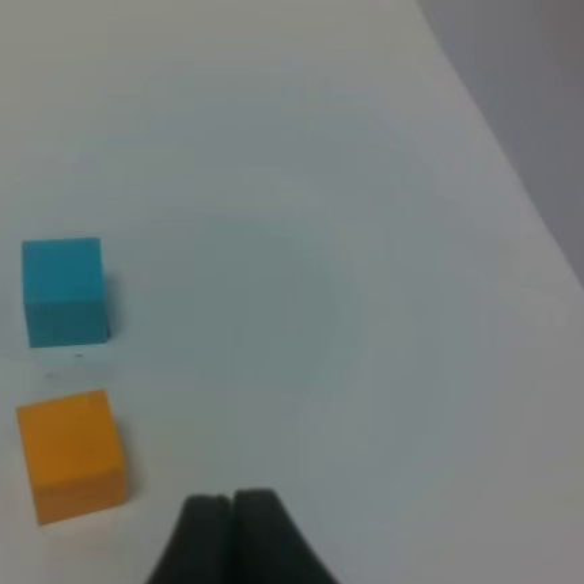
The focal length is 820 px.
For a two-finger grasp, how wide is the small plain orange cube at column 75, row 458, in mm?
40 mm
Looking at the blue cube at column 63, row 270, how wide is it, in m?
0.040 m
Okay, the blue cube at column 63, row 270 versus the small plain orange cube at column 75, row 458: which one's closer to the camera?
The small plain orange cube
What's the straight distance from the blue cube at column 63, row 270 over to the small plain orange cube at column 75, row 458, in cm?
10.9 cm
